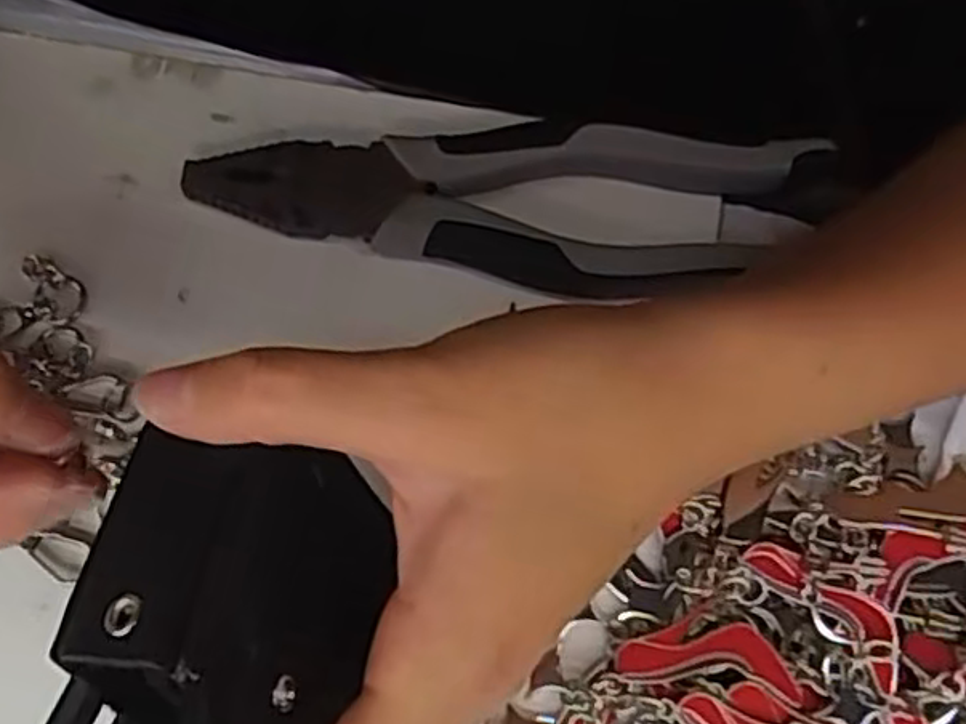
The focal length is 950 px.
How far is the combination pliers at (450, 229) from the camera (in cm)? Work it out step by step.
Edges: (181, 165), (849, 200)
True size parallel to the image plane ≈ 20.6 cm
Size in the image = sqrt((849 - 181)^2 + (200 - 165)^2) = 669 px
Distance = focal length * true size / size in the image = 950 * 20.6 / 669 = 29.3 cm
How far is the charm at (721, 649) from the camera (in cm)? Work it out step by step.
Edges: (613, 664), (804, 689)
True size parallel to the image plane ≈ 5.2 cm
Size in the image = sqrt((804 - 613)^2 + (689 - 664)^2) = 193 px
Distance = focal length * true size / size in the image = 950 * 5.2 / 193 = 25.6 cm
